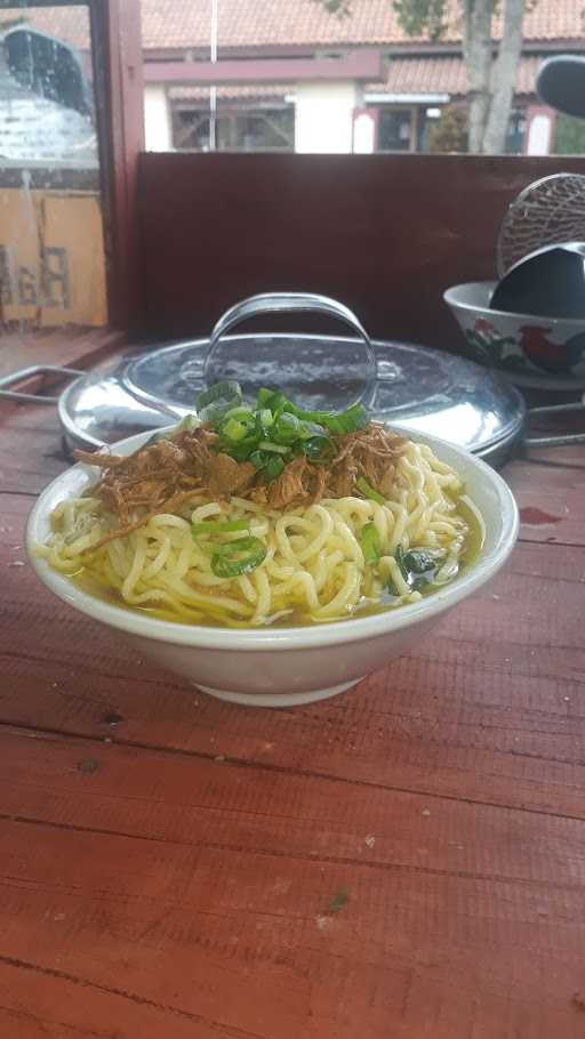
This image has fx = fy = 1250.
how far away is the shredded chicken topping at <230, 477> from the camera in this shot
Report lengths in millimetres. Use a full sentence.
Answer:
The shredded chicken topping at <230, 477> appears at a camera distance of 472 millimeters.
how far away is the bowl of noodles at <273, 544> from the camera in this shot
Report lengths in millimetres. Use a full sentence.
Answer:
The bowl of noodles at <273, 544> appears at a camera distance of 469 millimeters.
how far away is the white ceramic bowl at <301, 645> from the camera in this shot
Report lengths in millimetres. Use a full sentence.
Answer:
The white ceramic bowl at <301, 645> appears at a camera distance of 407 millimeters.
how far away is the round metal lid at <303, 379> from the camera in this shot
Report lengths in millimetres. Use a full sentence.
Answer:
The round metal lid at <303, 379> appears at a camera distance of 748 millimeters.
how far away is the surface at <134, 303> from the camera in this shot
Report lengths in millimetres. Use a full sentence.
Answer:
The surface at <134, 303> appears at a camera distance of 1013 millimeters.
how far away is the surface at <139, 481> from the camera in this shot
Report lengths in millimetres. Use a full sentence.
Answer:
The surface at <139, 481> appears at a camera distance of 484 millimeters.
What's the distance to the surface at <506, 855> from the camera position, in millimetres? Use a full sentence.
Answer:
The camera is separated from the surface at <506, 855> by 405 millimeters.
Give the depth of the surface at <498, 323> relative to the camera. Report lengths in millimetres. Use a full sentence.
Answer:
In camera coordinates, the surface at <498, 323> has a depth of 774 millimeters.
